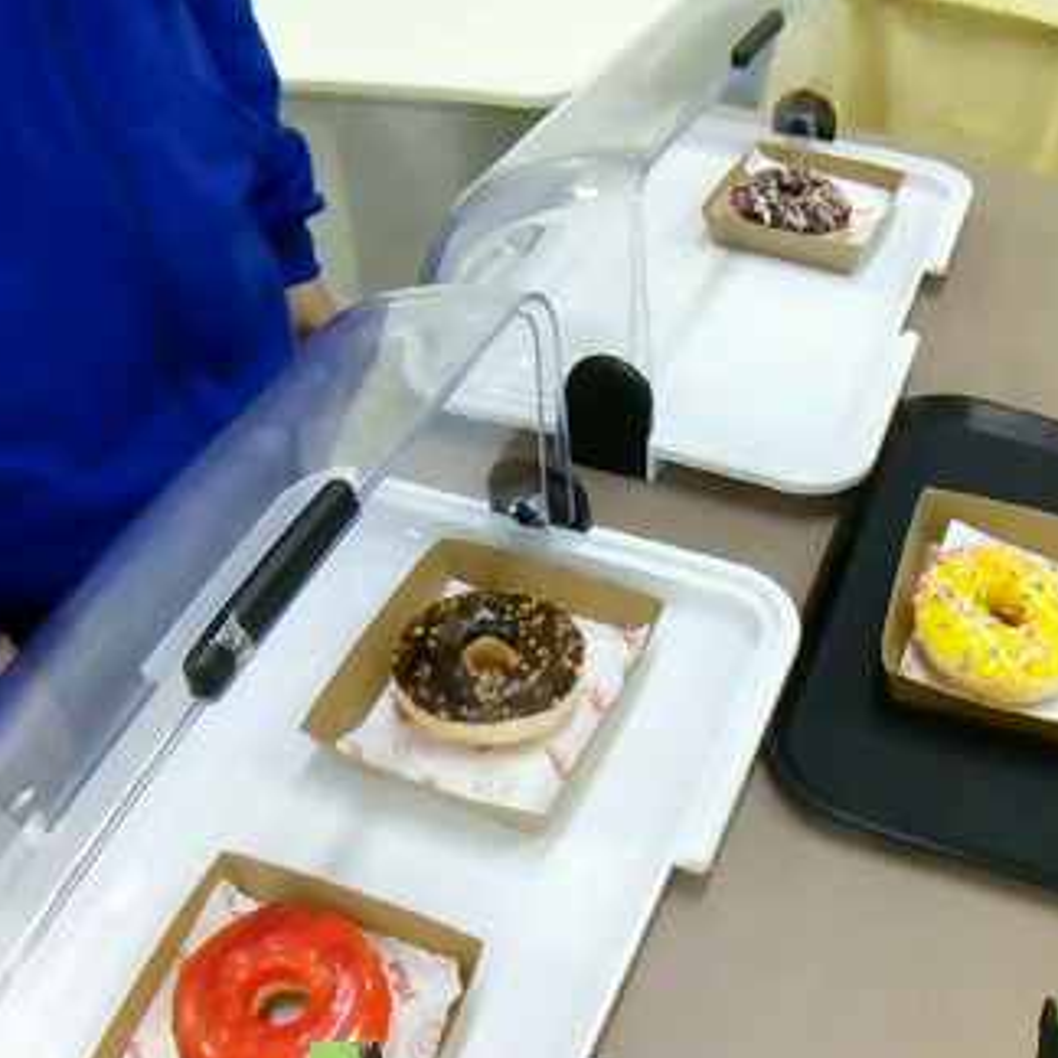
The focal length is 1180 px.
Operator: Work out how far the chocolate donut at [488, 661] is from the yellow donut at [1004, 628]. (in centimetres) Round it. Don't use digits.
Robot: twenty-six centimetres
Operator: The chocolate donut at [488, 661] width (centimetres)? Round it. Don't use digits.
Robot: nine centimetres
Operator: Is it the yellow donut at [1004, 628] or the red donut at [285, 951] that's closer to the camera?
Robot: the red donut
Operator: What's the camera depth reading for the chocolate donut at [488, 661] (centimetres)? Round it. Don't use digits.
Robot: fifty-seven centimetres
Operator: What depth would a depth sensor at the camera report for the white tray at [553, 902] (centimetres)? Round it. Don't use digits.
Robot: fifty-two centimetres
